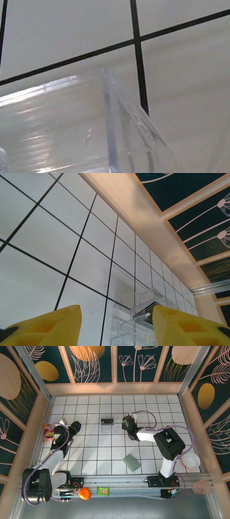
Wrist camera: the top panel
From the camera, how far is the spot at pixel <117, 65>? Maybe 202 millimeters.
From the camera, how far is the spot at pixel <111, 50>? Maybe 210 millimeters.
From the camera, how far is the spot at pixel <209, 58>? Maybe 179 millimeters.
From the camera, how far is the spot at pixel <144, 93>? Maybe 185 millimeters.
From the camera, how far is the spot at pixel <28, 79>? Maybe 226 millimeters.
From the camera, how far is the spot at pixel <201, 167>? Maybe 151 millimeters.
